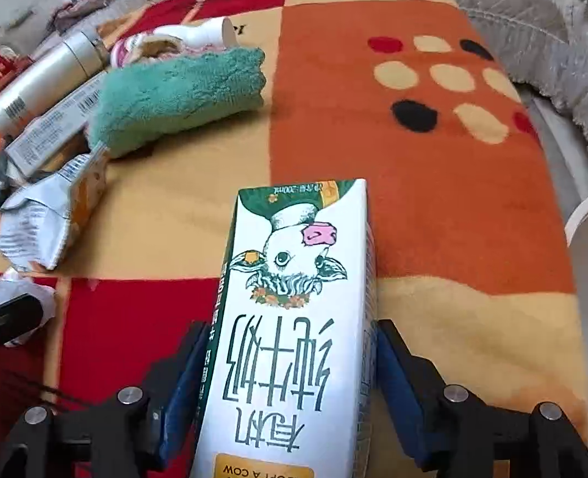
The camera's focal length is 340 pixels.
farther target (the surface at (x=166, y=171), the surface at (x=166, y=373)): surface at (x=166, y=171)
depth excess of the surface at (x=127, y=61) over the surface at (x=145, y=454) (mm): 139
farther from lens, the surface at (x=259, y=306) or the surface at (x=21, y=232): surface at (x=21, y=232)
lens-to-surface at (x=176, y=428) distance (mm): 71
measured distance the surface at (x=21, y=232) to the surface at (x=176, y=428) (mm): 194
